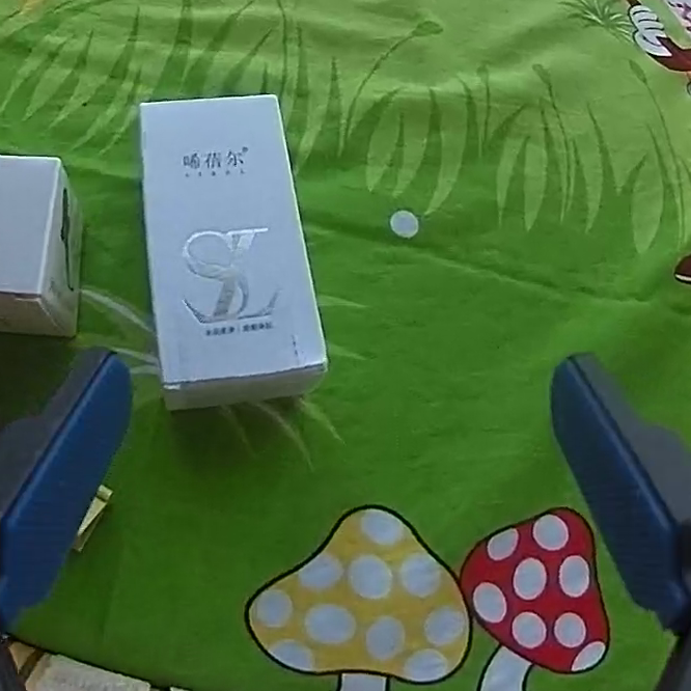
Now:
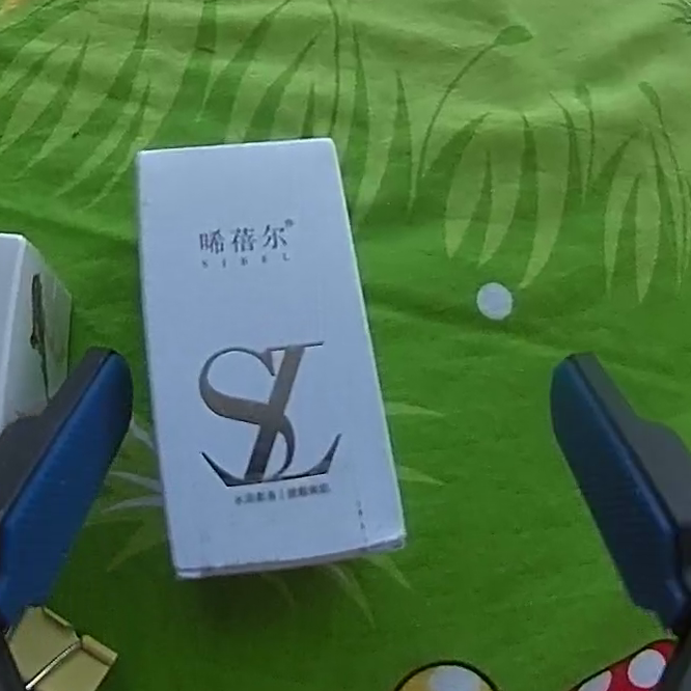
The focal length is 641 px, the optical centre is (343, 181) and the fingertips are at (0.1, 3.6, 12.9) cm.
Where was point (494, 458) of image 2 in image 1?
[405, 340]
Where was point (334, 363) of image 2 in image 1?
[275, 243]
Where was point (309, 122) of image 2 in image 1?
[263, 92]
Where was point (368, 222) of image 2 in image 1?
[307, 166]
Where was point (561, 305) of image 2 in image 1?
[460, 229]
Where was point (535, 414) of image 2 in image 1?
[439, 310]
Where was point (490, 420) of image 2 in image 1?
[402, 312]
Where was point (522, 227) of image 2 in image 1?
[428, 171]
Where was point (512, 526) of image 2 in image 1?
[423, 396]
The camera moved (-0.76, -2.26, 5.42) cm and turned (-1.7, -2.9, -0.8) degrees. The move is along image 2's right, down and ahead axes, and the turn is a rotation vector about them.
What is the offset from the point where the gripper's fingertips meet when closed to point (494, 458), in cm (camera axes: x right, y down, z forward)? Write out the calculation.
In image 1: (405, 340)
Lens distortion: too large to triangulate
Depth ~ 14.2 cm
Right of the camera ~ 3.7 cm
Down from the camera ~ 6.7 cm
Offset = (right, down, depth) - fingertips = (3.7, 6.7, 14.2) - (0.1, 3.6, 12.9) = (3.6, 3.1, 1.3) cm
Would closing now pinch that exact spot? no
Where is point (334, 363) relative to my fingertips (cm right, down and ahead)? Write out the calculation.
In image 1: (275, 243)
Lens distortion: small
With the camera's turn undone = (275, 243) rotated by (1.7, 2.9, 0.8) degrees = (307, 223)
Shift in y = 223 - 363 = -140 px
Pixels from centre = 223 - 181 = 42 px
Depth = (focal length * move down - pixels from centre * move ahead) / shift = (641 * (-2.26) - 42 * 5.42) / (-140) = (-1448.66 - 227.64) / (-140) = -1676.3 / (-140) = 12.0 cm
Right of the camera = (x - centre x) * depth / focal length = (334 - 343) * 12.0 / 641 = -0.2 cm
Down from the camera = (y - centre y) * depth / focal length = (363 - 181) * 12.0 / 641 = 3.4 cm
Offset = (right, down, depth) - fingertips = (-0.2, 3.4, 12.0) - (0.1, 3.6, 12.9) = (-0.3, -0.2, -0.9) cm
Would closing now pinch that exact spot? yes
